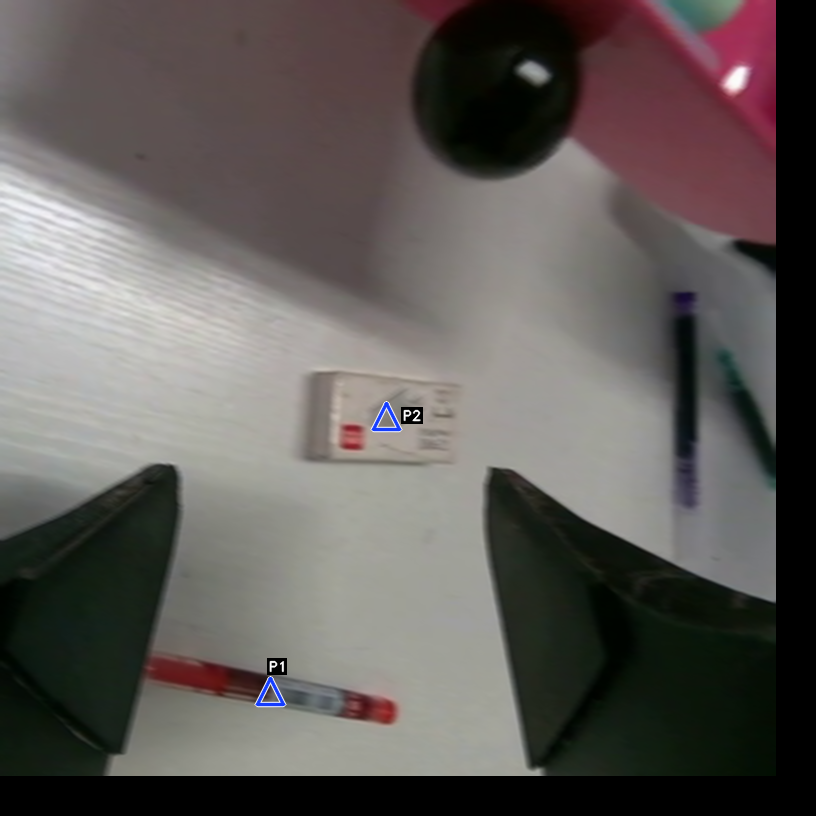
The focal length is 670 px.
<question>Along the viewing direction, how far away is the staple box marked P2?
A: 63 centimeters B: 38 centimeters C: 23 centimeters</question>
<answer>C</answer>
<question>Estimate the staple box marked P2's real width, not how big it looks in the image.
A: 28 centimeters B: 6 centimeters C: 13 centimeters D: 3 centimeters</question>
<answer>D</answer>
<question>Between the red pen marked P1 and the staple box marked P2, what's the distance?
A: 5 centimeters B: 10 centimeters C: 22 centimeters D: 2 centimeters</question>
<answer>B</answer>
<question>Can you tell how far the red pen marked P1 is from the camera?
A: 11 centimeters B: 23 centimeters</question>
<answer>B</answer>
